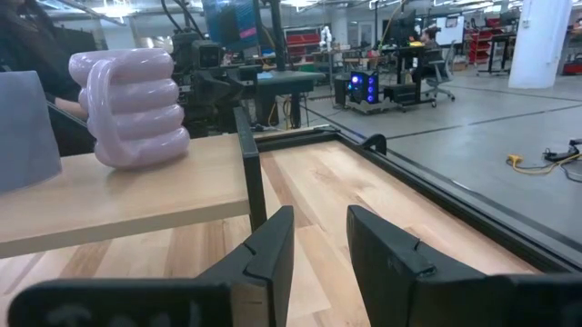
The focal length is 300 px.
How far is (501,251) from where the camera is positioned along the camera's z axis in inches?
13.47

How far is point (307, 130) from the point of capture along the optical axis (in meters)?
0.865

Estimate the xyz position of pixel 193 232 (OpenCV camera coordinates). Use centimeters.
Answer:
(-14.7, 10.1, 43.8)

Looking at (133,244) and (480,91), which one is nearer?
(133,244)

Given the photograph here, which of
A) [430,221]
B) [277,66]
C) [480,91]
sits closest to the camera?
[430,221]

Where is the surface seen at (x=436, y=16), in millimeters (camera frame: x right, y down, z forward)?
(2374, -2446, 4814)

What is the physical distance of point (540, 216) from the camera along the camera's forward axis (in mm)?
1792

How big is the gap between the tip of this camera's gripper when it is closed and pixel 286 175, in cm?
50.1

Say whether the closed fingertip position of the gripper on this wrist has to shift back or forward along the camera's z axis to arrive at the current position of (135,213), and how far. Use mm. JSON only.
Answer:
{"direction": "forward", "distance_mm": 90}

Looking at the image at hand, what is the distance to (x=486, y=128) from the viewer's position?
11.342ft

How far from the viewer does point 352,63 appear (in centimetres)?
521.5

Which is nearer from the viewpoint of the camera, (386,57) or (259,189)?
(259,189)

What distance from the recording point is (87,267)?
380mm

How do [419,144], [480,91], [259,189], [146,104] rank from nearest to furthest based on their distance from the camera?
[259,189]
[146,104]
[419,144]
[480,91]

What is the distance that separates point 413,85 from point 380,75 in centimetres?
60.7

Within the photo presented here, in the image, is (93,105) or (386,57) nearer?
(93,105)

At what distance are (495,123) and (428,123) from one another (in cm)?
76.2

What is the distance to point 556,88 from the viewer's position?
4.698 meters

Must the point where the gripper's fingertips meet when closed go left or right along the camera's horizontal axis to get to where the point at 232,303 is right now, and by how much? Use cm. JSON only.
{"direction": "left", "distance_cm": 1.8}

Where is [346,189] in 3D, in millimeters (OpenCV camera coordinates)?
(98, 44, 528)

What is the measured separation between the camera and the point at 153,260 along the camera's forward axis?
384mm

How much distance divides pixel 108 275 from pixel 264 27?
83.7cm

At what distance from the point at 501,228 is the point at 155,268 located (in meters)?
0.432

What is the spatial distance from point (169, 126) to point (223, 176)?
0.082 meters

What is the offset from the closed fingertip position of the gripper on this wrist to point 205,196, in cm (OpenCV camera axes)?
(-7.3, 0.4, 10.4)

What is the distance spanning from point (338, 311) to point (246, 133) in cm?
19.2

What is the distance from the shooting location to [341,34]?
16.806ft
